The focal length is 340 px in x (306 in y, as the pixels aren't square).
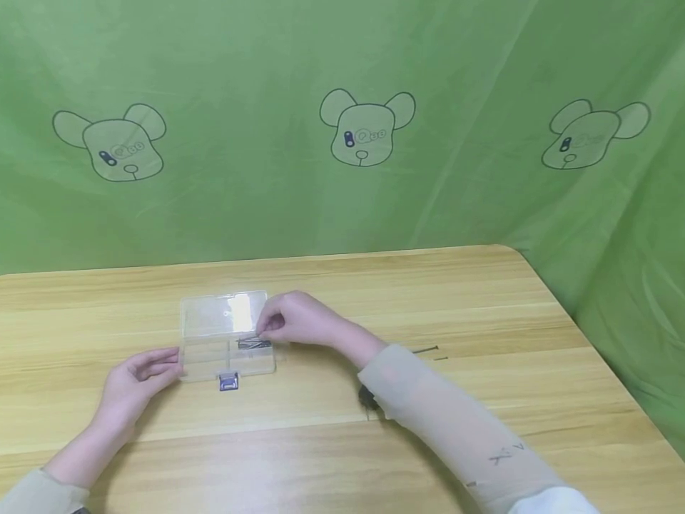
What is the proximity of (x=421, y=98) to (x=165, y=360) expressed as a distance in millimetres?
516

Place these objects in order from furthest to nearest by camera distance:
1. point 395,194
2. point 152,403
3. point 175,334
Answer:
point 395,194 > point 175,334 > point 152,403

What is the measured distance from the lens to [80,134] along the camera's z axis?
0.366 metres

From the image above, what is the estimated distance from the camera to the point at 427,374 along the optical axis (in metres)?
0.386

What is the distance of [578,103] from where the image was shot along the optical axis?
50.2 centimetres

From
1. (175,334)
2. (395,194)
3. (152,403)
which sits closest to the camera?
(152,403)

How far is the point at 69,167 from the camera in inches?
15.63

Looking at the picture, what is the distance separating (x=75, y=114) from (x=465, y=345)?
24.68 inches

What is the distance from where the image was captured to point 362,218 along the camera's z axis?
0.603 meters

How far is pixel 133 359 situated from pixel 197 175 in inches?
11.53

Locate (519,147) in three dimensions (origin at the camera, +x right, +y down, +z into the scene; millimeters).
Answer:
(256, -178, 549)

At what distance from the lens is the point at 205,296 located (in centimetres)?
54.1

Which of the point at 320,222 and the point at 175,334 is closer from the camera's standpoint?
the point at 175,334

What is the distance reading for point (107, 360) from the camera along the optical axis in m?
0.457

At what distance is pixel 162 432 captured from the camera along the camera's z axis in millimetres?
415

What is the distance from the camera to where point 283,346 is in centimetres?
52.1

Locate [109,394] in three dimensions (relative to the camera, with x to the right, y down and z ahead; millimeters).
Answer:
(-278, 183, 379)

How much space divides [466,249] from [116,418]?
0.647m

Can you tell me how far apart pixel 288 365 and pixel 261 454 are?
130 mm

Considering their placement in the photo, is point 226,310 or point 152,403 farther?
point 226,310

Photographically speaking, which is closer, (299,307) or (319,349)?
(299,307)

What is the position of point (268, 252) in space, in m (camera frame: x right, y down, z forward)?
(-0.139, -0.009, 0.636)

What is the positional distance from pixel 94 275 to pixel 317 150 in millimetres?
446
